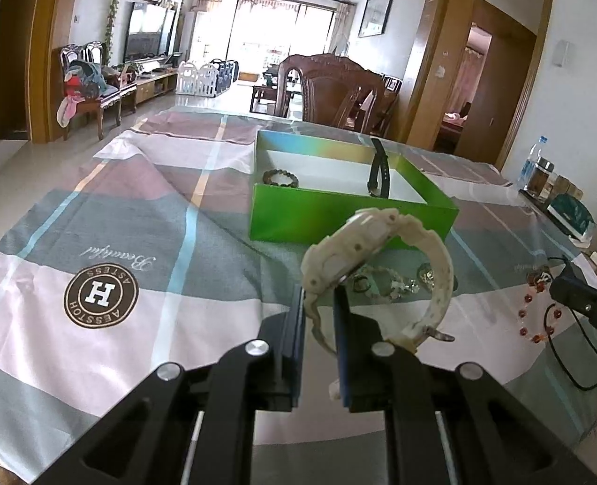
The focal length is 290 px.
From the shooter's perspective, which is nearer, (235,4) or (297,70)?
(297,70)

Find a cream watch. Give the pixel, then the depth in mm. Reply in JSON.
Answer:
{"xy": [365, 246], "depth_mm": 104}

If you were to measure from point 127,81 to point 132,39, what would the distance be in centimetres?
101.9

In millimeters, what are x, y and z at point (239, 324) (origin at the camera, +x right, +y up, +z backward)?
(-51, -71, -239)

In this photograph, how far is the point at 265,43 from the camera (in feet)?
15.496

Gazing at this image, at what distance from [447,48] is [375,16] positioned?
2370mm

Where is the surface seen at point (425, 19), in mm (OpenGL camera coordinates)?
(1076, 1918, -1754)

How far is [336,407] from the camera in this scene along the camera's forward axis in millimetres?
193

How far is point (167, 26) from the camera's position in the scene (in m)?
3.704

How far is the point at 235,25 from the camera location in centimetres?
442.1

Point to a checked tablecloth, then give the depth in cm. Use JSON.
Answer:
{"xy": [97, 260], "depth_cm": 25.2}

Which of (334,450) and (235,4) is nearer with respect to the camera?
(334,450)

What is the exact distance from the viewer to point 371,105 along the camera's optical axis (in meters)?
1.080

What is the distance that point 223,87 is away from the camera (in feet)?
14.821

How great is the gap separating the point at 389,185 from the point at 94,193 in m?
0.478

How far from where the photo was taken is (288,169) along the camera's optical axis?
492 mm

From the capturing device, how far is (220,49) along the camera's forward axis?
4.699m

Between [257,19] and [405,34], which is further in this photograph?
[257,19]

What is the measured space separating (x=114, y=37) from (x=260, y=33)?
10.050 ft
